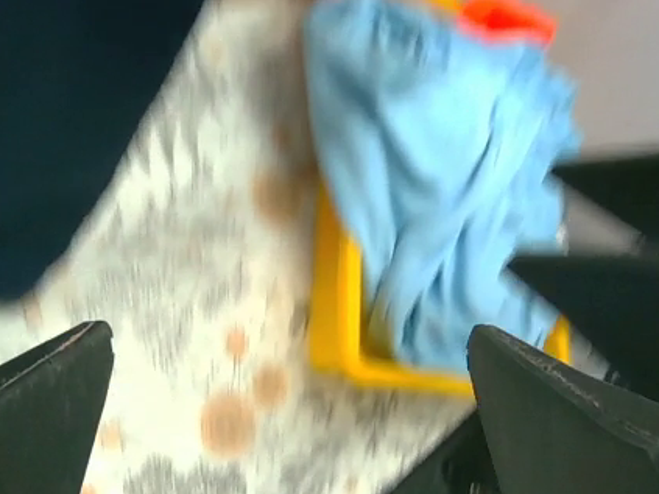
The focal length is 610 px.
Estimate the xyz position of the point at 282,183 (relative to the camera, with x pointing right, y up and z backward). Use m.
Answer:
(-0.037, 0.050, -0.479)

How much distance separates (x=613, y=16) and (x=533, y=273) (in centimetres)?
55.5

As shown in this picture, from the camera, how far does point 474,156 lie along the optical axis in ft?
1.541

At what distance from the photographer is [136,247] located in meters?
0.388

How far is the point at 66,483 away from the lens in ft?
0.386

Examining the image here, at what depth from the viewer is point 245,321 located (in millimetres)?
424

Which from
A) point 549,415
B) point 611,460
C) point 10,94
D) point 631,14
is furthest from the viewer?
point 631,14

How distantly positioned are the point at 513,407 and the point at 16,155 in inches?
8.71

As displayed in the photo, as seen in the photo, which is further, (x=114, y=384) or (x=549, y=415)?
(x=114, y=384)

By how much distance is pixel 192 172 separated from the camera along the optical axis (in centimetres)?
42.9

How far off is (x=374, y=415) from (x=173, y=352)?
17.4 cm

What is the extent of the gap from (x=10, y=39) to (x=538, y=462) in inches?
8.36

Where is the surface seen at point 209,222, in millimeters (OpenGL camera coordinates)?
(-85, 17, -428)

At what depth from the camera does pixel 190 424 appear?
0.378 meters

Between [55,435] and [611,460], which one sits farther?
[55,435]

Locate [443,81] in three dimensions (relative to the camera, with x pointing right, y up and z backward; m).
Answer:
(0.082, 0.120, -0.451)

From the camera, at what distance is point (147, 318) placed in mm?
379

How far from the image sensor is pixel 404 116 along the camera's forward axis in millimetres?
432

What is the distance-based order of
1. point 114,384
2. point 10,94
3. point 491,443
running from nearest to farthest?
1. point 491,443
2. point 10,94
3. point 114,384

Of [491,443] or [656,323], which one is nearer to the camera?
[491,443]

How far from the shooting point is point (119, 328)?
366mm

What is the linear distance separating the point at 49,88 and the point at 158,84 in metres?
0.041

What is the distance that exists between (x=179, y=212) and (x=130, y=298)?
0.071 m
